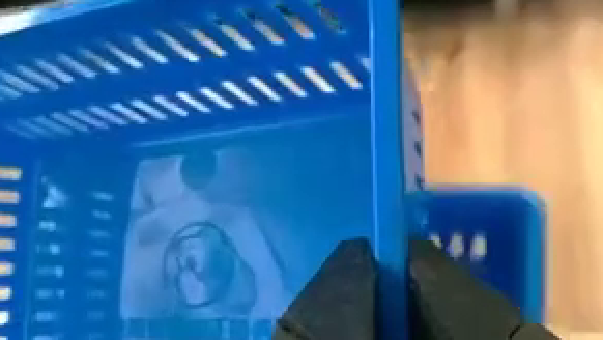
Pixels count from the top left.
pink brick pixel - Not in the image
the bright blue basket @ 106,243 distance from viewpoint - 19 centimetres
